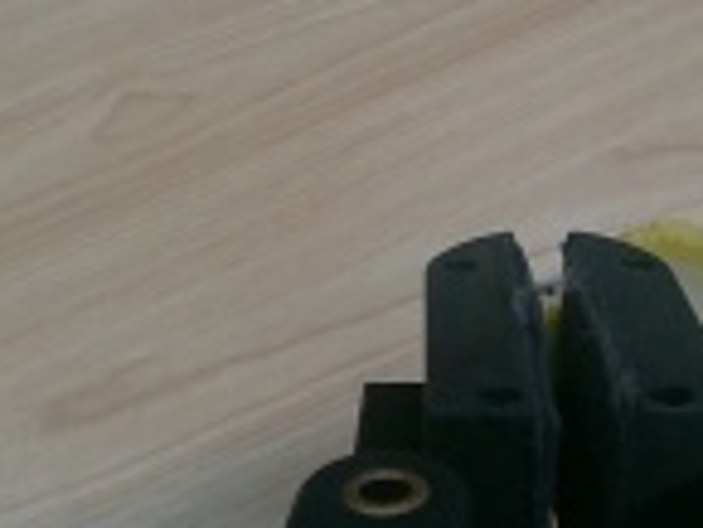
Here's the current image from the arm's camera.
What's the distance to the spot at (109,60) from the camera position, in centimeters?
22.7
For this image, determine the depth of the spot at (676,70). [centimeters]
22.0
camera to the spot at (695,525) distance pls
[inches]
3.0
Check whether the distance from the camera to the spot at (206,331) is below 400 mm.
yes
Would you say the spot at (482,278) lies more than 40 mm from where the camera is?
yes
